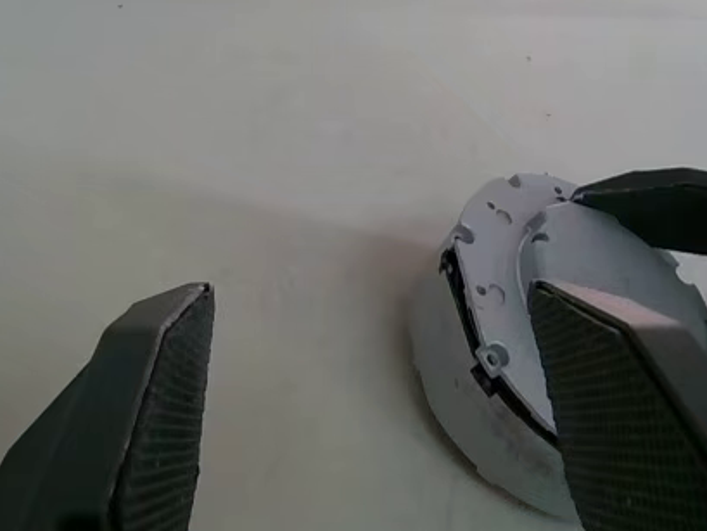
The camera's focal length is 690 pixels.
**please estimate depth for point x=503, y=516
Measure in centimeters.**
Estimated at 17.4 centimeters.

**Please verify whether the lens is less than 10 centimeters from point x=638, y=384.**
yes

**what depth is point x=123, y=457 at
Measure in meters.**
Close to 0.062 meters.

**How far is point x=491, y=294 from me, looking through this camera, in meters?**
The camera is 0.169 meters from point x=491, y=294.

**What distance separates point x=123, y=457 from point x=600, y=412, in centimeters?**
I'd say 5.6 centimeters.

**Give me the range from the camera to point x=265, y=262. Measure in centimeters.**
Looks like 19.4 centimeters.

